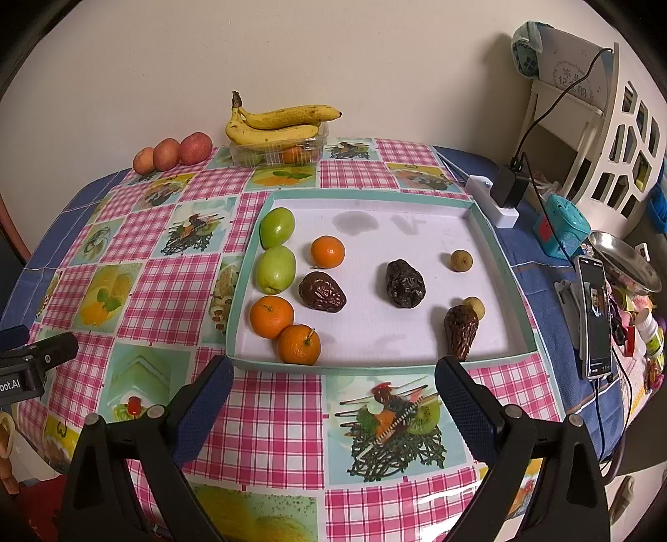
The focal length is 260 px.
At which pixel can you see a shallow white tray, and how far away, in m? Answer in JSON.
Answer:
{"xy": [480, 217], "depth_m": 0.301}

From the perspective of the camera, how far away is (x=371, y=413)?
0.617 ft

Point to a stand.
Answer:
[567,311]

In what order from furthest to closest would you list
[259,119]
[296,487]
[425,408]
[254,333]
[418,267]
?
[259,119] > [418,267] > [254,333] > [425,408] > [296,487]

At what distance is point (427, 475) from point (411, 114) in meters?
0.635

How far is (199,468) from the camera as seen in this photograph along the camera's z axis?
0.148m

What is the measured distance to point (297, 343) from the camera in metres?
0.195

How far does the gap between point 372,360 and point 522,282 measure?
0.237m

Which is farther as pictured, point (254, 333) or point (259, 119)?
point (259, 119)

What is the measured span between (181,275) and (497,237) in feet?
1.430

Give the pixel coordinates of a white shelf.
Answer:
(617,138)

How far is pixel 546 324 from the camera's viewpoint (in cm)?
23.3

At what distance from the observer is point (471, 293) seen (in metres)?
0.257

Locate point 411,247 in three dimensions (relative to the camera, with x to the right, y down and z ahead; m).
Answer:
(0.095, -0.047, 0.295)

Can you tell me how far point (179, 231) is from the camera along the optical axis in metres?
0.322

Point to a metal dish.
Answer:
[625,261]

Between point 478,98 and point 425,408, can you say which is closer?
point 425,408

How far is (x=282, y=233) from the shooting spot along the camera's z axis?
27.6cm

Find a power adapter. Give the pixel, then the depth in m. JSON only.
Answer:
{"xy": [510, 189], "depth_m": 0.297}

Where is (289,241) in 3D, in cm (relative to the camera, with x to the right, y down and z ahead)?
(-5.1, -5.4, 29.9)

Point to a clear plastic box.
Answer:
(277, 152)

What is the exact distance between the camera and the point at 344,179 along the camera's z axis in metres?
0.379

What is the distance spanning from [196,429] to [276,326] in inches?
5.54
